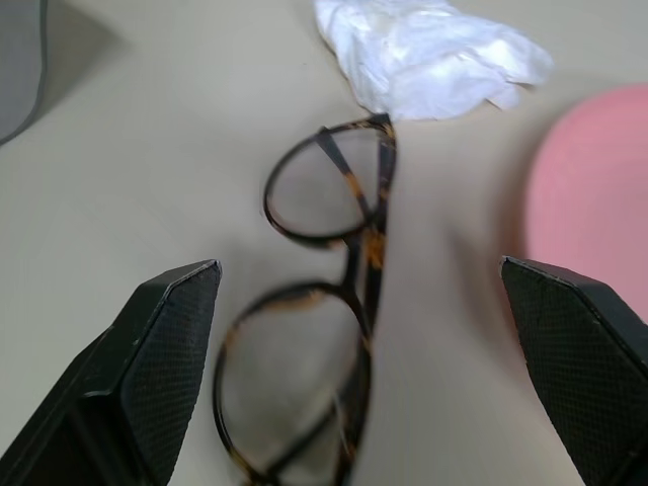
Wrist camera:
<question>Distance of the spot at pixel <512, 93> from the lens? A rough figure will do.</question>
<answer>19 cm</answer>
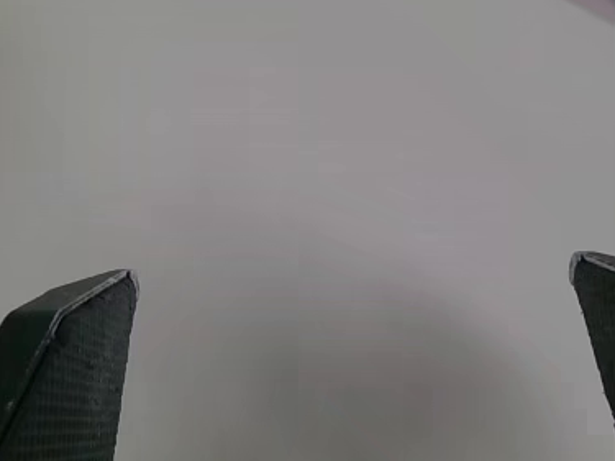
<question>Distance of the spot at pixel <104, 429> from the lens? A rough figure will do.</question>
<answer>8 cm</answer>
